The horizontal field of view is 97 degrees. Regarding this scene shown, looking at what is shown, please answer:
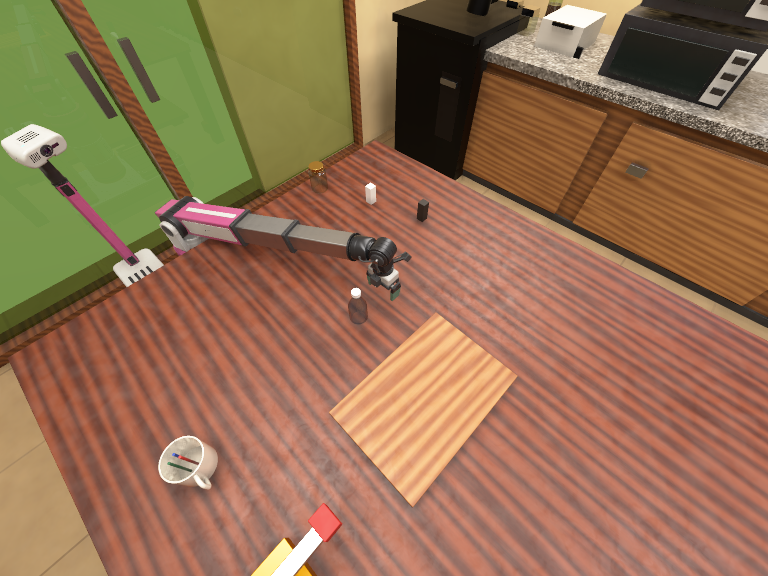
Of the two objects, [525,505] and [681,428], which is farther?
[681,428]

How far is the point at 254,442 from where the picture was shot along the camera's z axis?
983mm

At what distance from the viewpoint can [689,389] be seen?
1.071 metres

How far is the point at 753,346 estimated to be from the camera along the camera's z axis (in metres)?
1.158

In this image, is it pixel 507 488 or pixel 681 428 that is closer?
pixel 507 488

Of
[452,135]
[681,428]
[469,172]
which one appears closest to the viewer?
[681,428]

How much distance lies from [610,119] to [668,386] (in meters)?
1.786

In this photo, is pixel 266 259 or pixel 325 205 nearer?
pixel 266 259

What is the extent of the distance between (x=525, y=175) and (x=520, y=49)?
84.7 cm

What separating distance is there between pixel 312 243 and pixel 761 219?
245.8 centimetres

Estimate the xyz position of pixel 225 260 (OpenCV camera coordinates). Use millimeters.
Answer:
(-650, -113, 1391)

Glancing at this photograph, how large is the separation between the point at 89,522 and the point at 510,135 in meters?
2.994

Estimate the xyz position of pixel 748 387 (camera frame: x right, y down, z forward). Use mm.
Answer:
(1153, 315, 1074)

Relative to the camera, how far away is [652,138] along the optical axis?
6.546ft

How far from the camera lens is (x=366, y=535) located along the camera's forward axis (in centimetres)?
85.5

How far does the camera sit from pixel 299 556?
0.716 m

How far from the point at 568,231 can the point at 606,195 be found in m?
0.409

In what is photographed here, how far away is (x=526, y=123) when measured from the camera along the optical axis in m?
2.443

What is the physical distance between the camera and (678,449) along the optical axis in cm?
96.9

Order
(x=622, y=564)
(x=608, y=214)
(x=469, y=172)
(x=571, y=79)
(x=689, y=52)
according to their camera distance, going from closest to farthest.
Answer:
(x=622, y=564)
(x=689, y=52)
(x=571, y=79)
(x=608, y=214)
(x=469, y=172)

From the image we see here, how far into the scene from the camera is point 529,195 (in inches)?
109.29

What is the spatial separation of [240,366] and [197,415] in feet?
0.596

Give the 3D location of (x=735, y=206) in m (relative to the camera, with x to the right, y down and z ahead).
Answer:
(1.991, -0.462, 1.923)
